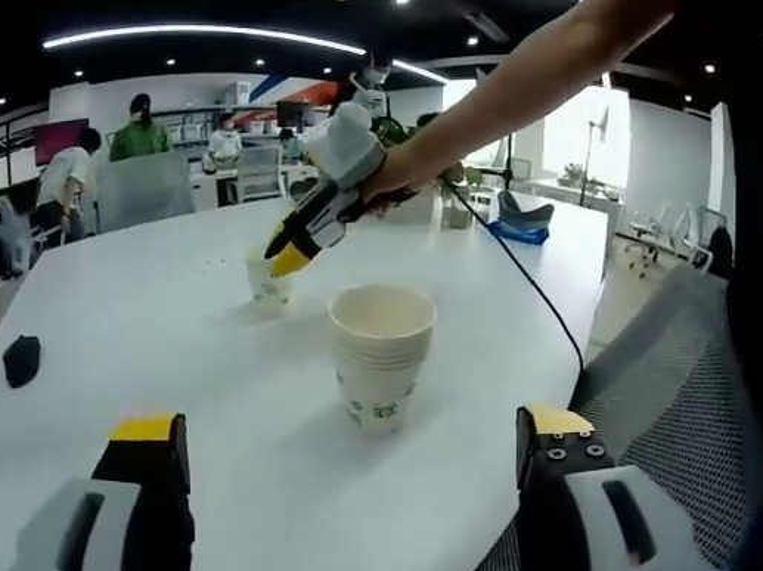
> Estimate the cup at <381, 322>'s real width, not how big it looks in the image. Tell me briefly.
6.0 cm, roughly.
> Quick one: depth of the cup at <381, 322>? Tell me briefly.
Looks like 23.8 cm.
